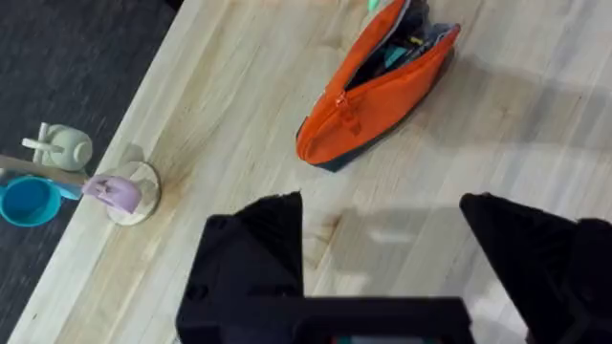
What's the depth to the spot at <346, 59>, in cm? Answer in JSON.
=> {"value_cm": 39}
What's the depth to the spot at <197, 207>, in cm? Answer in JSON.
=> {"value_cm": 51}
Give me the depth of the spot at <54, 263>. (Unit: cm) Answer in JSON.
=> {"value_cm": 57}
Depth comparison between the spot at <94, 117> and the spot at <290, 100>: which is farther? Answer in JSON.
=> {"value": "spot at <94, 117>"}
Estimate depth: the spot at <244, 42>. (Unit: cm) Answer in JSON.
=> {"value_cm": 54}
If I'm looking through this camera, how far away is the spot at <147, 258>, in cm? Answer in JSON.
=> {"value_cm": 52}
